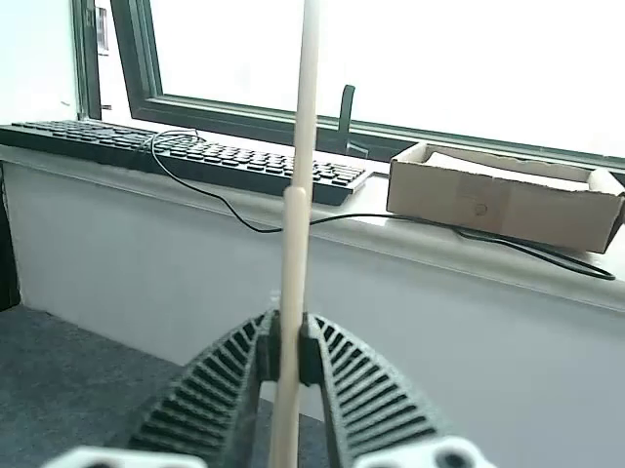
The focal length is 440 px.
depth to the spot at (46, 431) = 49.8 cm.
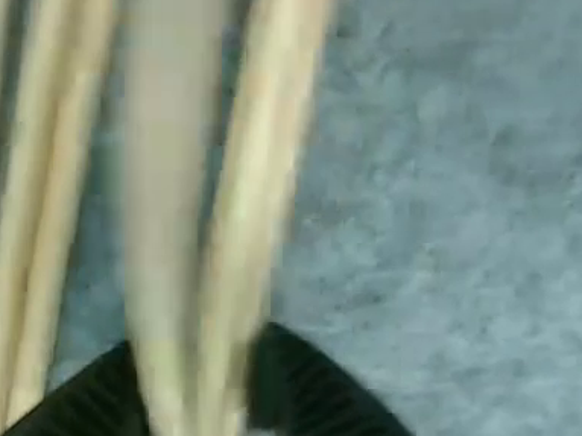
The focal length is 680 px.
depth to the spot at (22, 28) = 10.6 cm.
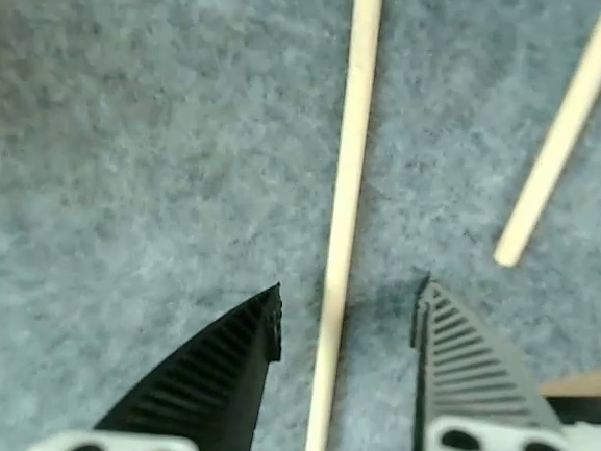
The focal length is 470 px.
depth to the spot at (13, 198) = 13.9 cm.
